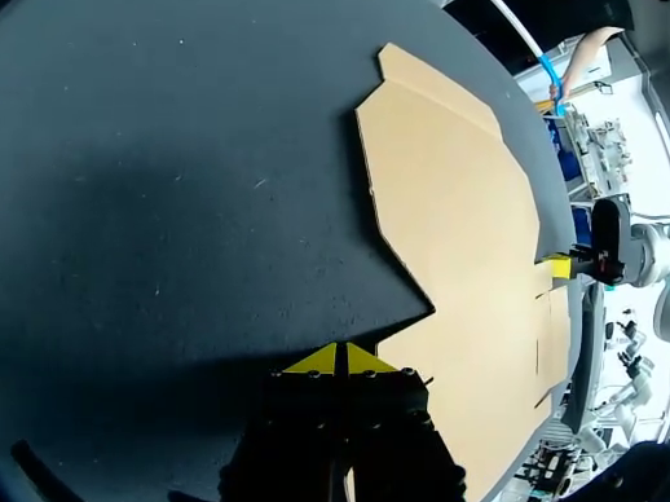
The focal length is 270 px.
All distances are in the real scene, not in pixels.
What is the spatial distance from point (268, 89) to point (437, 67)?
17.8 centimetres

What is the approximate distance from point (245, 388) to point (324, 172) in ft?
0.289

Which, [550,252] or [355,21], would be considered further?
[550,252]

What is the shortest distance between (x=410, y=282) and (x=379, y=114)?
3.48 inches

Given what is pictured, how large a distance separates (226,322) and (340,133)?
0.093 m

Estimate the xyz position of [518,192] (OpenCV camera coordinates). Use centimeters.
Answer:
(18.7, -6.0, 23.0)

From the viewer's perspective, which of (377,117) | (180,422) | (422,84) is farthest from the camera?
(422,84)

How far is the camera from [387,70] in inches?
5.67

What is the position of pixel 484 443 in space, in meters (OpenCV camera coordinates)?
(0.118, 0.156, 0.154)

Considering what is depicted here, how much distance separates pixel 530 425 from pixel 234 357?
1.112 feet

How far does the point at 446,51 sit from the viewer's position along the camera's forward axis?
0.219 m

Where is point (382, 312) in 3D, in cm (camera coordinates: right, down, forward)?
(2.0, 2.7, 11.5)

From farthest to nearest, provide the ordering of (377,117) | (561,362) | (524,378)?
(561,362) → (524,378) → (377,117)

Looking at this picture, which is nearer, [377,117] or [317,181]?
[317,181]

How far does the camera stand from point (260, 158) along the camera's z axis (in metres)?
0.096

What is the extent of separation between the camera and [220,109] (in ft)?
0.292

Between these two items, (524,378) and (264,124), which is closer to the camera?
(264,124)

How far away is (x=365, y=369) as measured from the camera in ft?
0.270

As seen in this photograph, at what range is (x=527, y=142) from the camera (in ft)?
1.026

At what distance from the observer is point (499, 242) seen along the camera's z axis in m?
0.185

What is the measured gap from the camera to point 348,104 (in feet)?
0.407

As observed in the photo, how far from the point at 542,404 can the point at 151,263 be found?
409mm

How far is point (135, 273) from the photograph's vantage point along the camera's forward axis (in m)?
0.068
